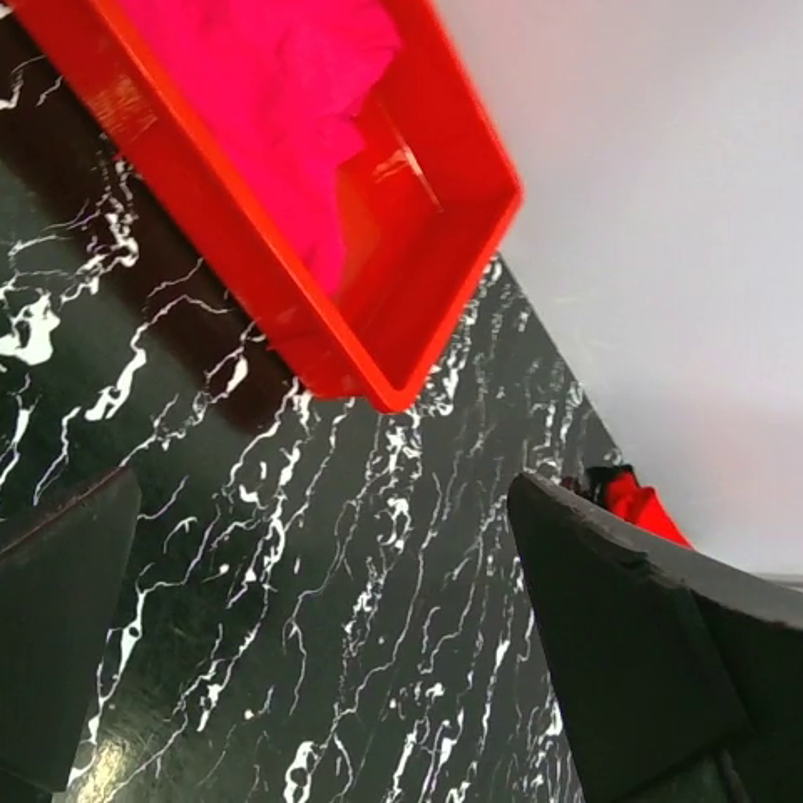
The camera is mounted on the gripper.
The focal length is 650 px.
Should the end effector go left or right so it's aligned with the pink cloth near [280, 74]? left
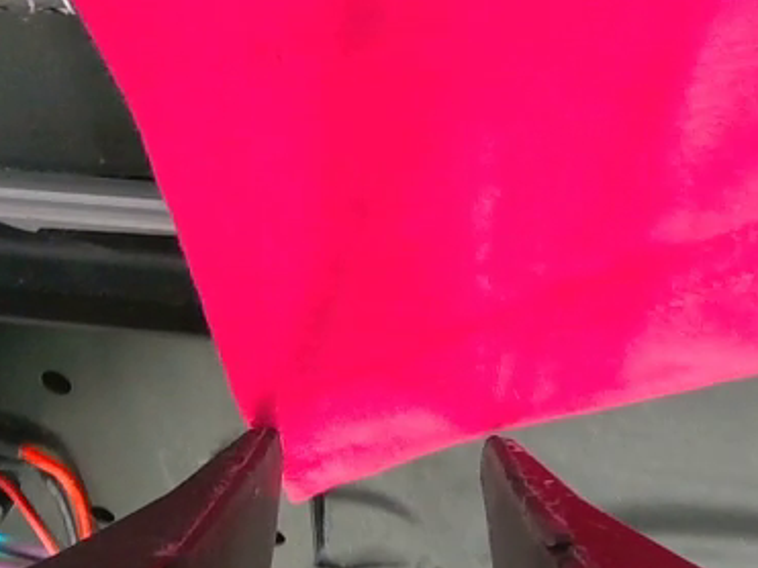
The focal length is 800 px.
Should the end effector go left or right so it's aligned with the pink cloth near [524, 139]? right
